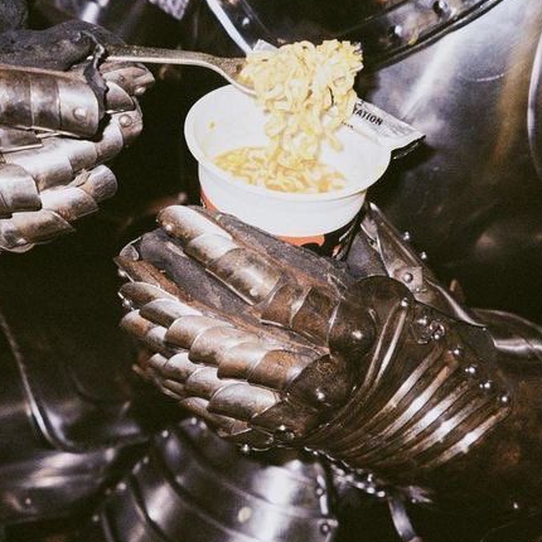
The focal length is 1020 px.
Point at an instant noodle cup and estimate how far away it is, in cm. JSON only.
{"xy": [271, 206], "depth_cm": 46.0}
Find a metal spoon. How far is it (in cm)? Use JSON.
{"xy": [180, 59], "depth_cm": 48.4}
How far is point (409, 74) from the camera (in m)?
0.612
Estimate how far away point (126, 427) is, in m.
0.733
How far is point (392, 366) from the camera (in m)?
0.488
